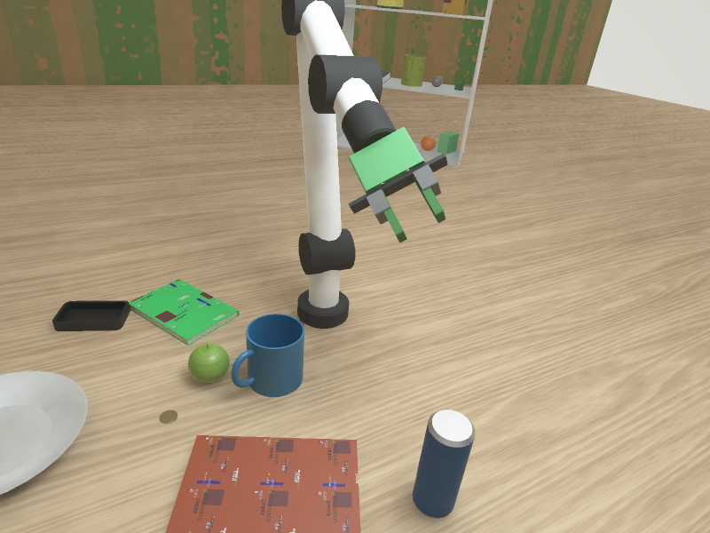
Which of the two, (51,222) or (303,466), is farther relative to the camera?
(51,222)

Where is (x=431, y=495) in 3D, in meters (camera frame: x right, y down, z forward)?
(0.090, 0.267, 0.550)

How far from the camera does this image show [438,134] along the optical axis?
7.625 ft

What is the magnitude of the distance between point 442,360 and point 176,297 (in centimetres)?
51.8

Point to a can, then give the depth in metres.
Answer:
[442, 462], 0.520 metres

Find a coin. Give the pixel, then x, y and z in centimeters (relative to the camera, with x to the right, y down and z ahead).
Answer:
(168, 417), at (-26.6, 21.4, 67.0)

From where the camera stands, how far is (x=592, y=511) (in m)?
0.596

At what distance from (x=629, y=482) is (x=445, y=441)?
0.322m

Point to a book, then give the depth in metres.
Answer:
[183, 311], 0.872 metres

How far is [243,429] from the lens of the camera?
0.664 meters

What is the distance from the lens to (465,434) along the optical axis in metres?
0.516

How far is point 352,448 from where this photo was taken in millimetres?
633

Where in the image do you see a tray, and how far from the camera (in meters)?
[91, 315], 0.855 meters

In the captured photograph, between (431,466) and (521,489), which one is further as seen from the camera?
(521,489)

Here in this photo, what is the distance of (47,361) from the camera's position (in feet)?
2.460

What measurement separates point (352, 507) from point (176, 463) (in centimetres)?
23.6

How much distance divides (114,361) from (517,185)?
4.763ft

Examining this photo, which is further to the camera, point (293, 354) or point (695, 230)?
point (695, 230)

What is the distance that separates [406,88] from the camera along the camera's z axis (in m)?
1.789

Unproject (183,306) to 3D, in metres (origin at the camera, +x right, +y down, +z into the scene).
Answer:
(-0.324, 0.074, 0.887)

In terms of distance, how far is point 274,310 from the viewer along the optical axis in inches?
36.21
